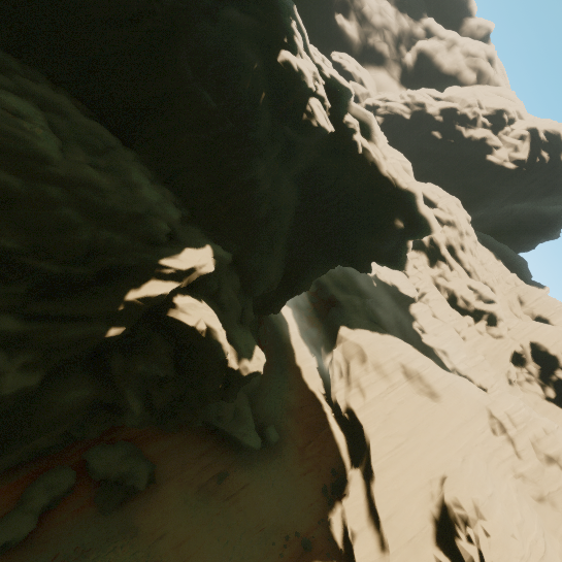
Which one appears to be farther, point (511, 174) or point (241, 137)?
point (511, 174)

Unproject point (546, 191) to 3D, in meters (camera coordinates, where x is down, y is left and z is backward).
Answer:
(-17.40, -51.90, -62.40)

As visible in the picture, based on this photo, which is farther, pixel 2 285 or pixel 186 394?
pixel 186 394

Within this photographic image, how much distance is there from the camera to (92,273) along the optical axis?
11.1m

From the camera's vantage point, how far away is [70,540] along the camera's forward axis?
1451 centimetres

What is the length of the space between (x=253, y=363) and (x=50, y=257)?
358 inches

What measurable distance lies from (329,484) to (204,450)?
1108cm

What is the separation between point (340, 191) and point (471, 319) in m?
28.3

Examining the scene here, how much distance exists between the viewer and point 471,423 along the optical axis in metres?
26.4

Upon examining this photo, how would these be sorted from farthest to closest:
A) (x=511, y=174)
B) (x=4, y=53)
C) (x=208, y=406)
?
(x=511, y=174)
(x=208, y=406)
(x=4, y=53)

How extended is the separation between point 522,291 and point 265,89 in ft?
170

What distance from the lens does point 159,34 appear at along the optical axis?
14727 mm

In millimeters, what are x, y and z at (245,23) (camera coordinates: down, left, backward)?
(-10942, 1441, -14735)

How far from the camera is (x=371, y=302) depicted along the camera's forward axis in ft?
145

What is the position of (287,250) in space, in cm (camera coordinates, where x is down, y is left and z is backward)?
(-199, -47, -2210)

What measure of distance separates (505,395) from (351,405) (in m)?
14.9

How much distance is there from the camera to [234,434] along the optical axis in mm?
20238

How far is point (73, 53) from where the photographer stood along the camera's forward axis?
1396 centimetres

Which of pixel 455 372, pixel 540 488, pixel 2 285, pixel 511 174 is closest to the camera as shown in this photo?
pixel 2 285

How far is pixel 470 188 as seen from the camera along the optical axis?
61.0 metres

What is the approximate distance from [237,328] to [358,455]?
1918cm

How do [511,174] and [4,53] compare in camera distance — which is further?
[511,174]

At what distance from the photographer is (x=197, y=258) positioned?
44.4ft
